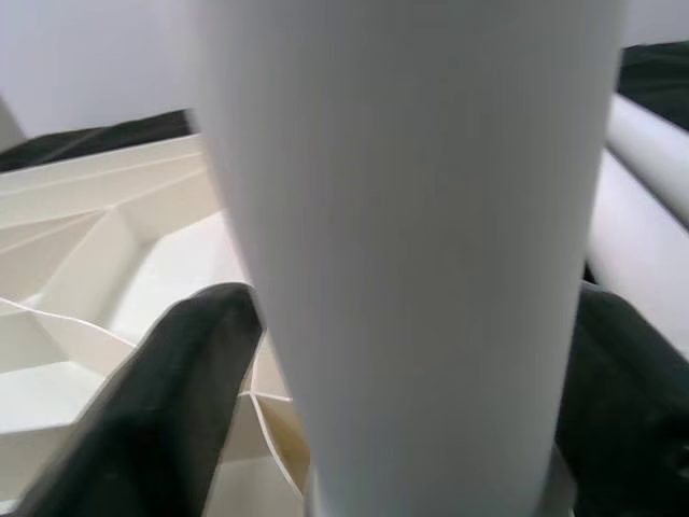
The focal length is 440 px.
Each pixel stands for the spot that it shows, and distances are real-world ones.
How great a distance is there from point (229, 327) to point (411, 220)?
0.133 feet

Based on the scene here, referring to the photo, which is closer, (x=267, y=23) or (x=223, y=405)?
(x=267, y=23)

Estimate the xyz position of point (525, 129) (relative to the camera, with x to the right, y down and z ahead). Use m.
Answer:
(0.020, -0.013, 0.048)

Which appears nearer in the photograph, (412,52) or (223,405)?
(412,52)

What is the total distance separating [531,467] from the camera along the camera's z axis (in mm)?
62

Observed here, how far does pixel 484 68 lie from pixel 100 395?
0.213 ft

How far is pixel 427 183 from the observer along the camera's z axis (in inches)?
1.92

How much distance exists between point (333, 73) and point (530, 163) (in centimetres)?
2.4

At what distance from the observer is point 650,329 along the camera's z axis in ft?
0.219

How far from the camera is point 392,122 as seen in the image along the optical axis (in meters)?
0.046

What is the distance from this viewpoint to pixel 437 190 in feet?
0.161

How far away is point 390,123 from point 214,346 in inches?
1.78

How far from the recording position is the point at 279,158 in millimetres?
49

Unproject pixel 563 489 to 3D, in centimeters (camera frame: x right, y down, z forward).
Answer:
(3.2, 3.6, 6.4)

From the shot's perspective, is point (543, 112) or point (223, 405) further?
point (223, 405)

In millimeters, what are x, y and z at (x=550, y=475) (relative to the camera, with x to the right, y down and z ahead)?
(31, 34, 65)

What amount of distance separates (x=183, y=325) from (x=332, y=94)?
45 mm

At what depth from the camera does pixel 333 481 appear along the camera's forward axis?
0.065 meters

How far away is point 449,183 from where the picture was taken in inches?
1.93

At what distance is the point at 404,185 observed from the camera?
0.049 m
